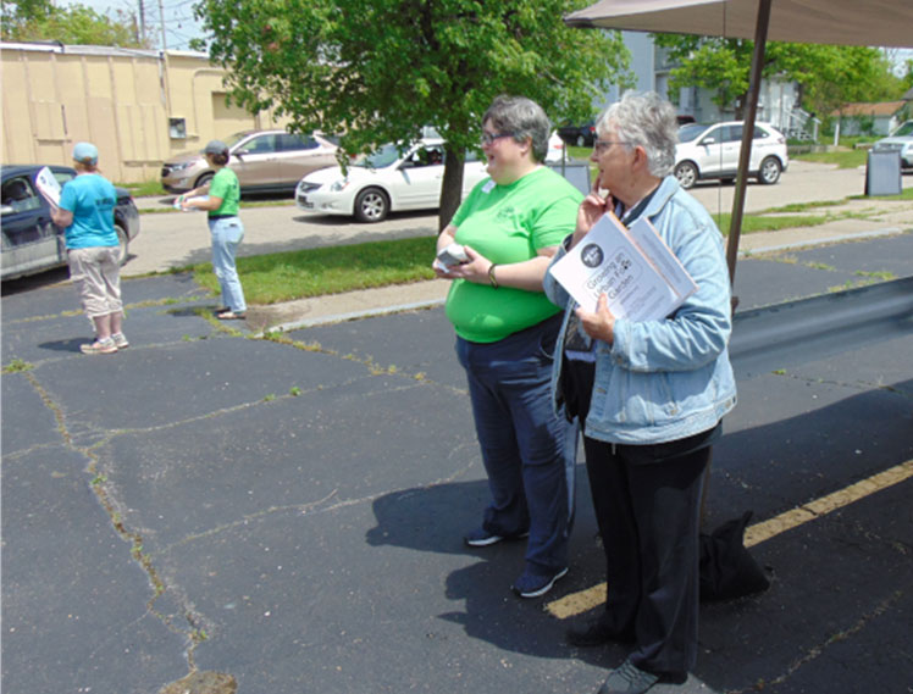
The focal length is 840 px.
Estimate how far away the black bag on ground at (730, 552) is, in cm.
333.8
